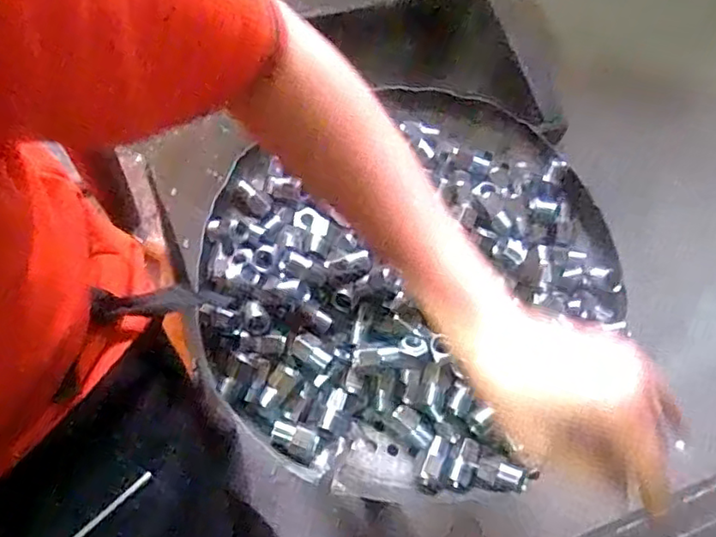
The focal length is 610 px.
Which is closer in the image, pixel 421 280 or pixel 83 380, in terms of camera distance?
pixel 421 280

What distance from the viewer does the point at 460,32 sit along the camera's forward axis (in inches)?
39.19

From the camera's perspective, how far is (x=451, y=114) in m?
0.629

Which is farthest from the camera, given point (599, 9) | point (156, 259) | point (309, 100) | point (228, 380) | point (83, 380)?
point (599, 9)

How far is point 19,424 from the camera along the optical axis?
0.376 m

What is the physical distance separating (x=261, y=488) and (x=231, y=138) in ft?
1.893

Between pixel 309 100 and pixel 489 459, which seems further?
pixel 489 459

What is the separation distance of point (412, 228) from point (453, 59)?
75.2 centimetres

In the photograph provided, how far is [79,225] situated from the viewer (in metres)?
0.431

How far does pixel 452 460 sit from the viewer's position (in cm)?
53.6

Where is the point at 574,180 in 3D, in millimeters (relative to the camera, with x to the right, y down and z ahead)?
(210, -86, 606)

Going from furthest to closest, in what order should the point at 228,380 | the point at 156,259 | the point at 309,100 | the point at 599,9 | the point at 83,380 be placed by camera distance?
the point at 599,9
the point at 156,259
the point at 228,380
the point at 83,380
the point at 309,100

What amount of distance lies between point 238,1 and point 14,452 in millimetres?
318

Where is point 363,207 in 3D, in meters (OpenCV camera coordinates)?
(0.003, -0.034, 0.333)

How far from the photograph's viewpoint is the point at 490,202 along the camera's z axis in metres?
0.577

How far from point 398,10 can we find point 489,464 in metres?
0.768

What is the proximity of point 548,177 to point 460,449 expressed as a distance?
0.274m

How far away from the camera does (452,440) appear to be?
1.773ft

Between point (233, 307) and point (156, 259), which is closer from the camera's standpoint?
point (233, 307)

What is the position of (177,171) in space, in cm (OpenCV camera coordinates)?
(-31.4, -16.7, 103.5)

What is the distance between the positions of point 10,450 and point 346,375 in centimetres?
26.6

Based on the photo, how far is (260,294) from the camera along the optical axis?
0.530 m

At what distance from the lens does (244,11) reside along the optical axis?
284 millimetres
